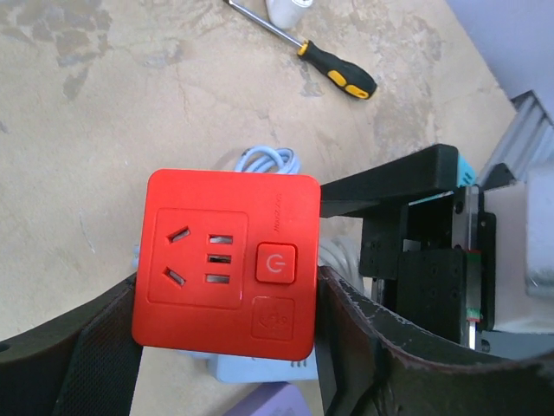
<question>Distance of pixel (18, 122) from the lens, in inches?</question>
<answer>10.6 inches from the camera.</answer>
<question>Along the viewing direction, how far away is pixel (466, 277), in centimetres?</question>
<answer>About 15.7 centimetres.</answer>
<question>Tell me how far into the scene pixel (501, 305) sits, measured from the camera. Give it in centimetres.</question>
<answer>Its depth is about 15.4 centimetres.</answer>
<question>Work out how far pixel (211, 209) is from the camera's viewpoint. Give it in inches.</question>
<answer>Maybe 4.6 inches.</answer>
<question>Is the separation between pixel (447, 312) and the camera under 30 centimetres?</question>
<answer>Yep.</answer>
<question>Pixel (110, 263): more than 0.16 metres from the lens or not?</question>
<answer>Yep.</answer>
